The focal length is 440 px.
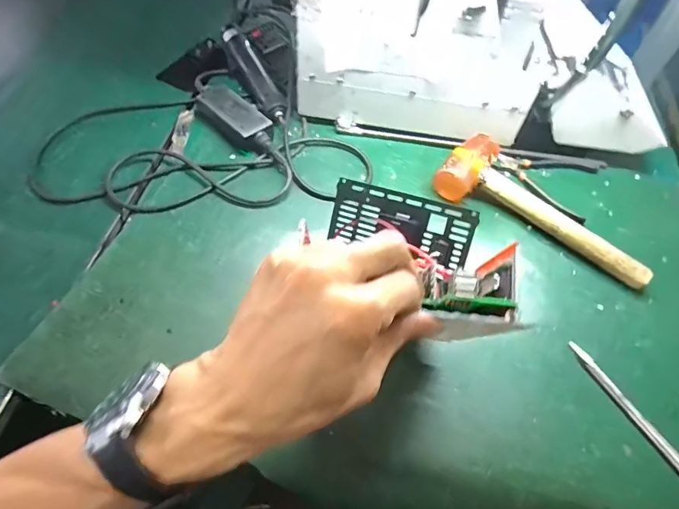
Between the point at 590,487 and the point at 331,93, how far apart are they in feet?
1.806

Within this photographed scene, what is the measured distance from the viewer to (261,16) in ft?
2.648

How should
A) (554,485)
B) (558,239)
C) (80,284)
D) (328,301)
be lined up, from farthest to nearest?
(558,239), (80,284), (554,485), (328,301)

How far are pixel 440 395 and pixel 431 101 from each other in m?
0.388

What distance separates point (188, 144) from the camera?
0.612 metres

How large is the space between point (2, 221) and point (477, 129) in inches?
24.92

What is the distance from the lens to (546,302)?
20.45 inches

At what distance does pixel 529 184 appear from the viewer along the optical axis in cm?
61.3

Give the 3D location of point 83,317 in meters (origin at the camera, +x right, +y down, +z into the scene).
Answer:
(-0.273, 0.068, 0.474)

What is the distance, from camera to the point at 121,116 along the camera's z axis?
0.604 metres

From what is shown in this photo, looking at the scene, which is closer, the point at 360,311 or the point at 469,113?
the point at 360,311

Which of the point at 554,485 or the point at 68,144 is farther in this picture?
the point at 68,144

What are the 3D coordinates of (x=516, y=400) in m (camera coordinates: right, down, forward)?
(0.182, 0.151, 0.446)

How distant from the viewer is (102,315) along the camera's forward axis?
474mm

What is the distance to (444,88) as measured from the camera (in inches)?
22.80

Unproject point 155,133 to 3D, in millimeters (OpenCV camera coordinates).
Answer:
(-267, -177, 643)

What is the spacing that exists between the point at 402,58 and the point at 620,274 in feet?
1.242

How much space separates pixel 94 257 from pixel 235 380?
1.294 ft

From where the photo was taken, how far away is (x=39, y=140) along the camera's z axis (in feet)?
1.989

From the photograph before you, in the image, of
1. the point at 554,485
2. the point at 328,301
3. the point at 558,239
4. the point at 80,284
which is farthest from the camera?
the point at 558,239

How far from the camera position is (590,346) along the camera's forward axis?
0.487m

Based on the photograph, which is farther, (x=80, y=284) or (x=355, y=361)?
(x=80, y=284)

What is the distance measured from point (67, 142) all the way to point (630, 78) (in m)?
0.836
